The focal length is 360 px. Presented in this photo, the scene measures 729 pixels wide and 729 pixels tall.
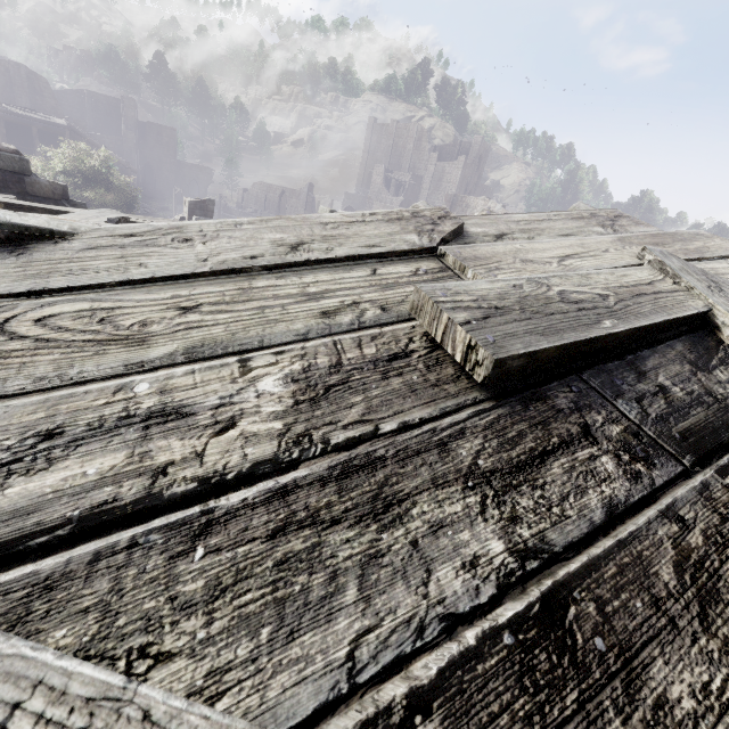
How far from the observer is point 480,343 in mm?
1455

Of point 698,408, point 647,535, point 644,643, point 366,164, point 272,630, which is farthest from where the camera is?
point 366,164

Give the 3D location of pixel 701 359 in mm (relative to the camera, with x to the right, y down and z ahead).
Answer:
(1883, -29, 2039)

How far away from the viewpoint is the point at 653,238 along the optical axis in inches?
138

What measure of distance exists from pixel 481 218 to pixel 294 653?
3.28m

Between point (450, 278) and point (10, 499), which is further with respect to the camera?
point (450, 278)

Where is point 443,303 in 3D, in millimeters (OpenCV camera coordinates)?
(359, -276, 1652)

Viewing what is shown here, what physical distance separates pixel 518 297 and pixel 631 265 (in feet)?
5.10

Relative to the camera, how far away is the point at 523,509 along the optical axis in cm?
119

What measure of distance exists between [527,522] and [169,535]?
106 centimetres

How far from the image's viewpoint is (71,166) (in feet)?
77.0

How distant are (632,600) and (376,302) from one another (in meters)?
1.53

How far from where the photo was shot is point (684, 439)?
1.55m

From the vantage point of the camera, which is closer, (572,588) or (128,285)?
(572,588)

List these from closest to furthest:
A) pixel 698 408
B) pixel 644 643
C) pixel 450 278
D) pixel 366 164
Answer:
pixel 644 643 < pixel 698 408 < pixel 450 278 < pixel 366 164

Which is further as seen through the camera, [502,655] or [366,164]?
[366,164]

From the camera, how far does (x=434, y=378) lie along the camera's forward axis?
5.19 feet

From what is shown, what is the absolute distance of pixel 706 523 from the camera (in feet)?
4.12

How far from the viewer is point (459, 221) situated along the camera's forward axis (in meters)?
2.82

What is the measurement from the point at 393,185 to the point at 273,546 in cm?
7048

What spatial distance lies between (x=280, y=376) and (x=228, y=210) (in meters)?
67.3

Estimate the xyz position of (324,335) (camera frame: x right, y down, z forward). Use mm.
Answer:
(-186, -134, 1681)

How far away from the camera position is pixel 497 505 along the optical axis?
1.18m
